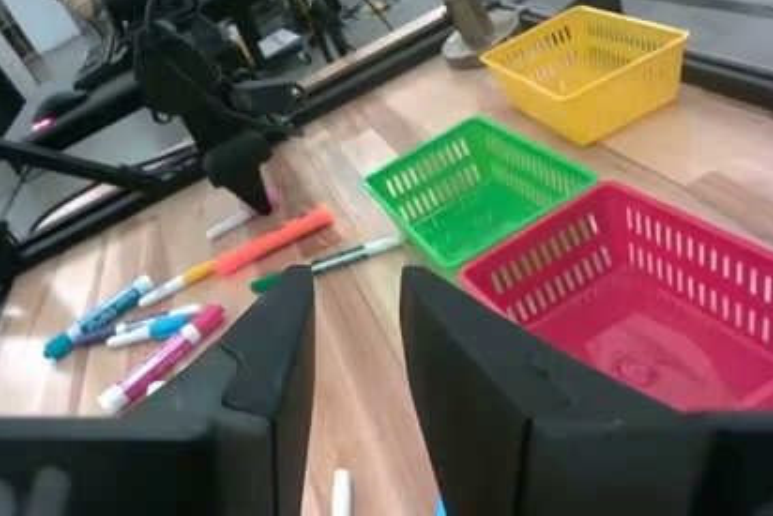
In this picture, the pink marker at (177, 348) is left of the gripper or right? Left
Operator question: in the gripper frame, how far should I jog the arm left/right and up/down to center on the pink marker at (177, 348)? Left: 4.3 inches and down: 9.7 inches
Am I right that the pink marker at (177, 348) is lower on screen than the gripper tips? Yes
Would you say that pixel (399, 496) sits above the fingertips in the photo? No
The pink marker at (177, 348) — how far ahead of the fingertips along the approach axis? Roughly 12.6 inches
